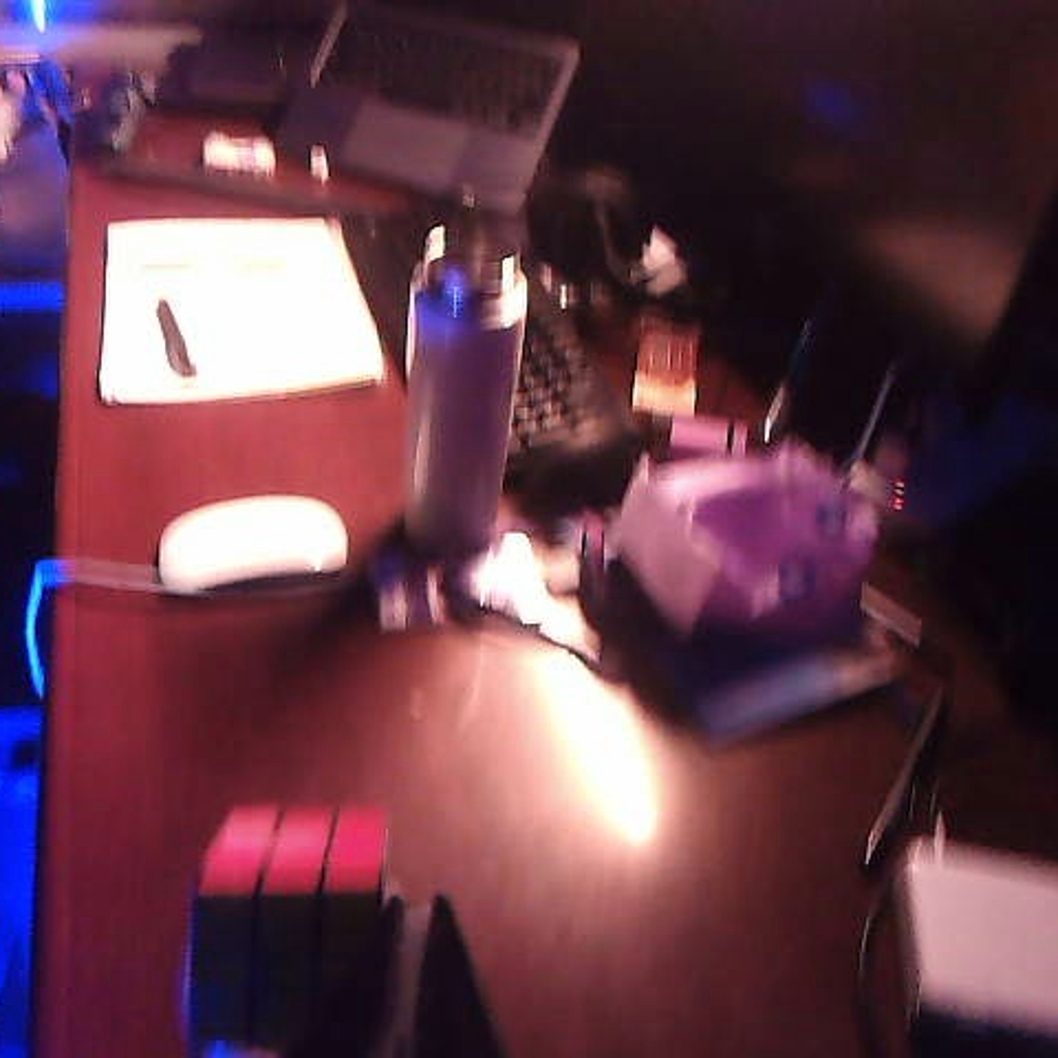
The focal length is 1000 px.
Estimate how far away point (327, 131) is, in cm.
118.3
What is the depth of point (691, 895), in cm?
48.6
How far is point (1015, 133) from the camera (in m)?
0.58
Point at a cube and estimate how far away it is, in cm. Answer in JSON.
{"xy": [289, 924], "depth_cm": 30.9}
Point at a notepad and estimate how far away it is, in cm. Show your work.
Position in the image: (234, 307)
Edge pixels: (102, 311), (369, 311)
Size in the image = 369 − 102 = 267 px
True size ≈ 22.3 cm
Distance from the camera = focal length × true size ÷ size in the image = 1000 × 22.3 ÷ 267 = 83.5 cm
